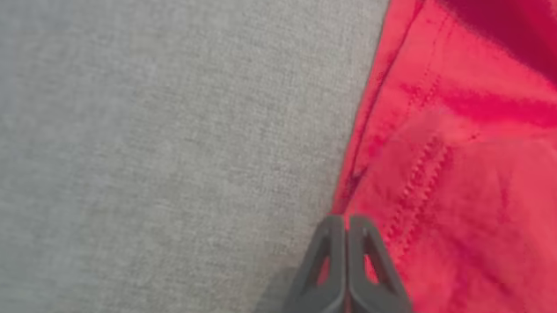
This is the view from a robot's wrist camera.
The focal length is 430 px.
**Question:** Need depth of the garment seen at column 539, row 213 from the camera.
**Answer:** roughly 10.0 cm

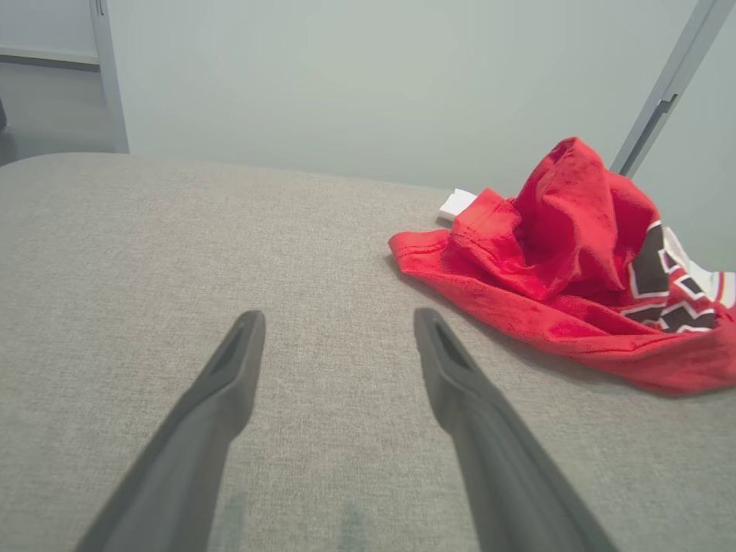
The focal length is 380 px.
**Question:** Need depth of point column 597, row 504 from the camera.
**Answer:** roughly 17.0 cm

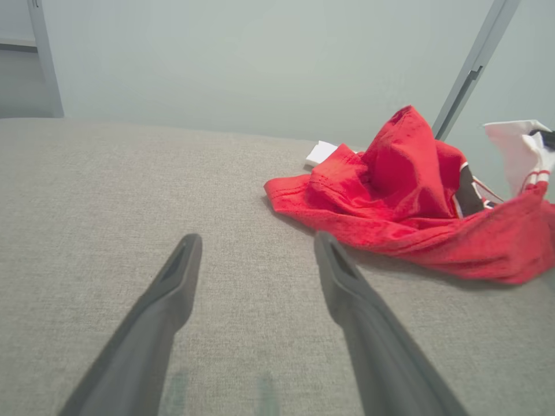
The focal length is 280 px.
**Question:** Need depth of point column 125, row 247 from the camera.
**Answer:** roughly 19.4 cm

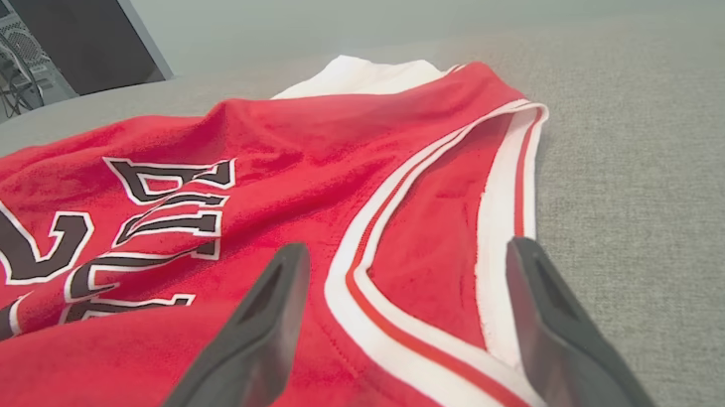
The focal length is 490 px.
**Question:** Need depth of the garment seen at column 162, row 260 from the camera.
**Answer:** roughly 20.8 cm

